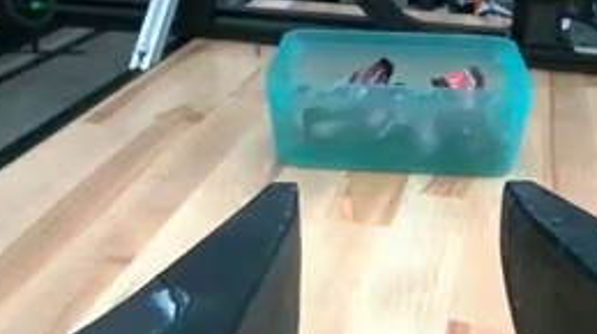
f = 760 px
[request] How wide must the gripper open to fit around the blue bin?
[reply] 6.8 inches
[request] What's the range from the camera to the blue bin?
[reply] 19.9 inches
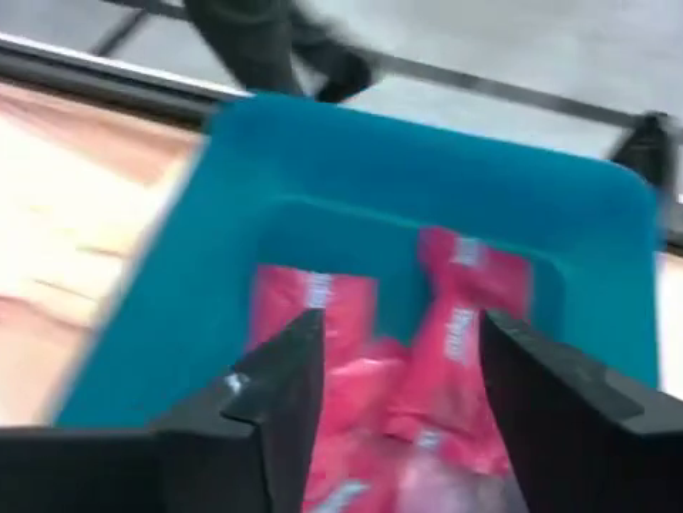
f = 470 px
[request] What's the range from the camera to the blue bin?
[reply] 9.5 inches
